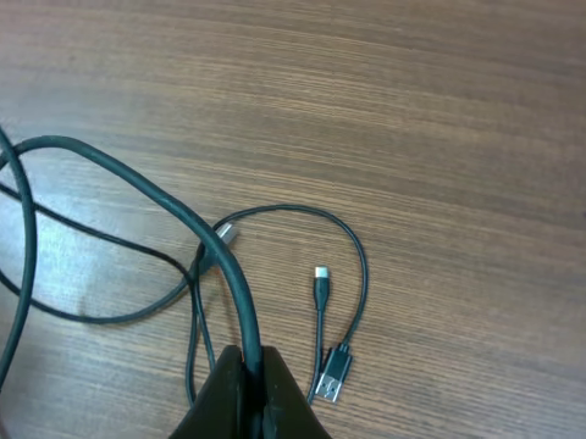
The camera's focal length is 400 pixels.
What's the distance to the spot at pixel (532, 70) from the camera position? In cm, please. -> about 33.6 cm
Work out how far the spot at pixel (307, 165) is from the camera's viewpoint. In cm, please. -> about 29.6 cm
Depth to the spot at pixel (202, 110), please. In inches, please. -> about 12.1 in
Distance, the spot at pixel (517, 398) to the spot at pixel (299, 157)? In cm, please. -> about 20.6 cm
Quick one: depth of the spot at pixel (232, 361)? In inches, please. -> about 3.2 in
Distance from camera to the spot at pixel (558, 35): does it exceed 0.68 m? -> no
